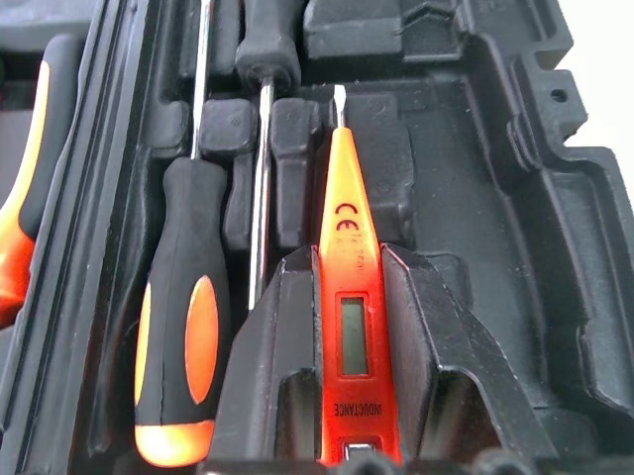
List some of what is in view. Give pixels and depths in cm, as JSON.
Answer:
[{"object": "black-and-orange screwdriver", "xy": [183, 326], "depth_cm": 9.9}, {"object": "small orange tester pen", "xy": [349, 316], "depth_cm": 8.6}]

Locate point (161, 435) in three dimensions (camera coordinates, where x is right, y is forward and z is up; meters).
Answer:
(-0.035, 0.090, -0.045)

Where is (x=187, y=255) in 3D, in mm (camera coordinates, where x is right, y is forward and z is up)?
(-34, 108, -4)

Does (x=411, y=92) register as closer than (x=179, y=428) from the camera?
No

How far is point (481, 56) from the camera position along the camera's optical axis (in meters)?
0.132

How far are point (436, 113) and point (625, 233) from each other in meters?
0.069

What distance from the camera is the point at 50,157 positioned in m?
0.119

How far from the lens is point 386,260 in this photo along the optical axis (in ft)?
0.299

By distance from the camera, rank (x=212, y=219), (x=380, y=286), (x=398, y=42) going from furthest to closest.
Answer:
(x=398, y=42) > (x=212, y=219) > (x=380, y=286)

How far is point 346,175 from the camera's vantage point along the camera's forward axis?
10.2 cm

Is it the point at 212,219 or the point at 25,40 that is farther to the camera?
the point at 25,40

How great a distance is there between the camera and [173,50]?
5.55 inches

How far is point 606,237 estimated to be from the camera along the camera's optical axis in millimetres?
101

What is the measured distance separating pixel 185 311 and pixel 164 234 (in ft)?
0.081

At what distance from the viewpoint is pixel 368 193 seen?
112 millimetres

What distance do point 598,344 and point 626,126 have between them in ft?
0.314

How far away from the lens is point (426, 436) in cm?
6.3

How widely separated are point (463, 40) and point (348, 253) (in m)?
0.097
